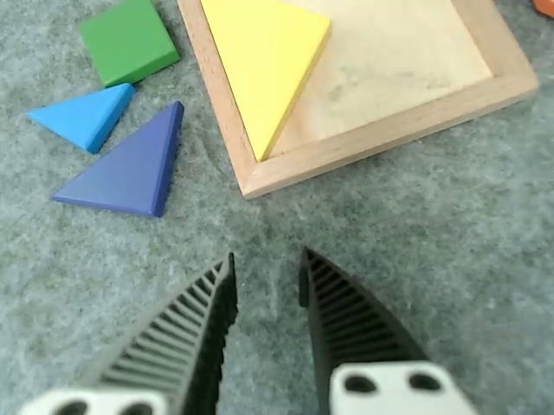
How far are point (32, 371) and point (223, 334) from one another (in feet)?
0.31

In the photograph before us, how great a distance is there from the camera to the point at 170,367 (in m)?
0.08

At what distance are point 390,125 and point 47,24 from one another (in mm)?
156

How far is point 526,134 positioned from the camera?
13.7cm

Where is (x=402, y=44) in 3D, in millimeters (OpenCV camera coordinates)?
(47, -61, 147)

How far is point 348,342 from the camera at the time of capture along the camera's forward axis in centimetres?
8.8

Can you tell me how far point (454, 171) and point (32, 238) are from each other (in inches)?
6.49

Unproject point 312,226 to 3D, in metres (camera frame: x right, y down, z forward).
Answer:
(0.013, 0.007, 0.144)

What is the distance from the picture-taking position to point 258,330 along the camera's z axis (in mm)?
140

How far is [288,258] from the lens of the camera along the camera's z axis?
0.14m

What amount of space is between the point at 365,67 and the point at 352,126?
0.94 inches

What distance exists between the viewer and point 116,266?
0.497 ft

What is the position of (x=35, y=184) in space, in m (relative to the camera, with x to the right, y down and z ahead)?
(-0.100, -0.010, 0.163)

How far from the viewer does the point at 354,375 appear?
7.5 centimetres

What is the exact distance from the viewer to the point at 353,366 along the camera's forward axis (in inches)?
3.09

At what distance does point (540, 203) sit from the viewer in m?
0.13

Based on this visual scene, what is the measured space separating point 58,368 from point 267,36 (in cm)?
15.0

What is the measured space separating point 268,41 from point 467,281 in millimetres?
112
